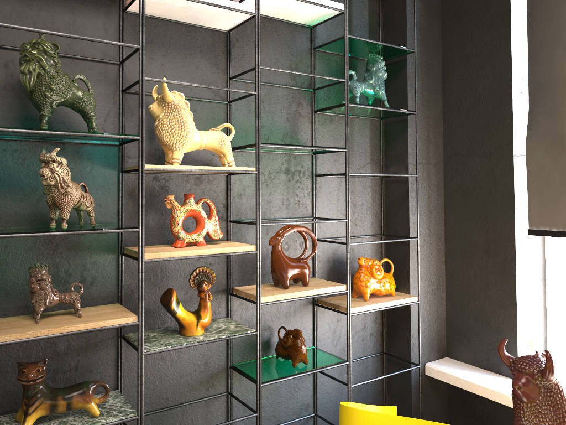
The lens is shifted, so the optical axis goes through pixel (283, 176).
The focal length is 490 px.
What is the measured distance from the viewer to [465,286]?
2738mm

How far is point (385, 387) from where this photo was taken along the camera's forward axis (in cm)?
282

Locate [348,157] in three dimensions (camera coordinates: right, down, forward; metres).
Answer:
(0.32, -0.09, 2.35)

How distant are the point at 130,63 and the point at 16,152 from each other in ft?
1.87

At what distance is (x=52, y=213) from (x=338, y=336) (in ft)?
5.30

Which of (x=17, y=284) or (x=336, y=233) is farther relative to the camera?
(x=336, y=233)

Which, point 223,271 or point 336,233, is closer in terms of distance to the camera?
point 223,271

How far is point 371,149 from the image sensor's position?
281 cm

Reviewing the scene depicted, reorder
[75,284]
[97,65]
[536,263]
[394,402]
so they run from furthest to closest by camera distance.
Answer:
[394,402]
[536,263]
[97,65]
[75,284]

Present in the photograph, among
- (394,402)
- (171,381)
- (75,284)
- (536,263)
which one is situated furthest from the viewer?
(394,402)

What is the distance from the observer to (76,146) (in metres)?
1.93

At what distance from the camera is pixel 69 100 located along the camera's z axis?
1.73 metres

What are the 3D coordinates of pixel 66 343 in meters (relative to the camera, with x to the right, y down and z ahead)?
(-0.84, 0.64, 1.88)

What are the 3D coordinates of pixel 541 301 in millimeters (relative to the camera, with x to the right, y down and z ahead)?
(1387, 668, 2618)

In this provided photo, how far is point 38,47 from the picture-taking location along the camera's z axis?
1.66m

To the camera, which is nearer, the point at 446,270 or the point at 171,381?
the point at 171,381

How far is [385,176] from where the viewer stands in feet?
9.23

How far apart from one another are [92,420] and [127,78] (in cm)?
131

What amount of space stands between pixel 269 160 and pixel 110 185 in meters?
0.78

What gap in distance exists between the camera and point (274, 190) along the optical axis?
7.99ft

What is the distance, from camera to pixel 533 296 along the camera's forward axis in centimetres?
257

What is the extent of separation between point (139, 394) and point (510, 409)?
1.89m

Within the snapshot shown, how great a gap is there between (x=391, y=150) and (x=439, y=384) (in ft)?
4.47
